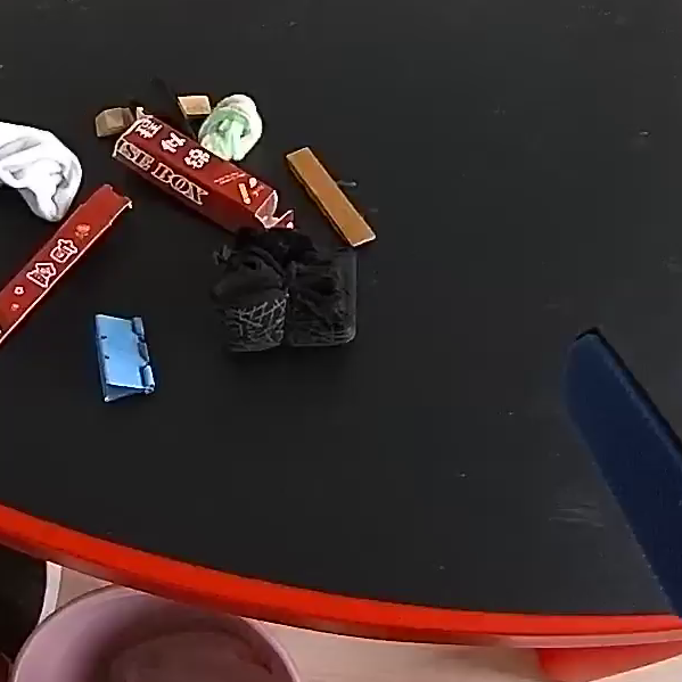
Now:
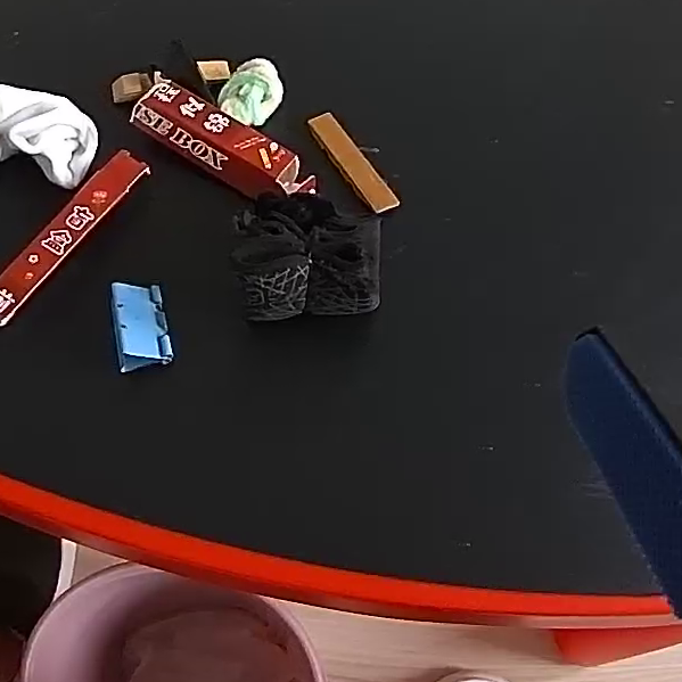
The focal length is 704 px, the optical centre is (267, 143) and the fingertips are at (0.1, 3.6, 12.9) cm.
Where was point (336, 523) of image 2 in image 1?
[316, 546]
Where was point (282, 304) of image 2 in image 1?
[261, 336]
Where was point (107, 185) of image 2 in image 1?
[90, 218]
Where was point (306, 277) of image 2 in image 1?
[284, 310]
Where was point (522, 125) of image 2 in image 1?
[497, 158]
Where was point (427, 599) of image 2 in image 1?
[411, 620]
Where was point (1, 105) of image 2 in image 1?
out of view
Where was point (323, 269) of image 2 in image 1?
[300, 302]
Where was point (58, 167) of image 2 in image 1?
[43, 201]
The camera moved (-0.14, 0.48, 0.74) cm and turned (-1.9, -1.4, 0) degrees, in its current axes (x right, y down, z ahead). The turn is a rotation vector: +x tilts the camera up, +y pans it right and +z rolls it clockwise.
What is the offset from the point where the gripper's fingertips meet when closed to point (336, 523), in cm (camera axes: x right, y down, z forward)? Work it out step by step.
In image 1: (316, 546)
Lens distortion: too large to triangulate
Depth ≈ 21.0 cm
Right of the camera ≈ 2.3 cm
Down from the camera ≈ 12.7 cm
From the fingertips = (right, down, depth) − fingertips = (2.3, 12.7, 21.0) − (0.1, 3.6, 12.9) = (2.2, 9.1, 8.1) cm
Between the fingers? no
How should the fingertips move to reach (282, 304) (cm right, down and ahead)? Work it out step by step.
In image 1: (261, 336)
Lens distortion: small
Corrected for the turn = (261, 336) rotated by (1.9, 1.4, 0) degrees = (278, 311)
Parallax in y = 311 − 304 = 7 px, too small to triangulate
Depth ≈ 25.0 cm
Right of the camera = (x − centre x) × depth / focal length = (282 − 267) × 25.0 / 704 = 0.5 cm
Down from the camera = (y − centre y) × depth / focal length = (304 − 143) × 25.0 / 704 = 5.7 cm
From the fingertips = (right, down, depth) − fingertips = (0.5, 5.7, 25.0) − (0.1, 3.6, 12.9) = (0.4, 2.1, 12.1) cm
Between the fingers? no
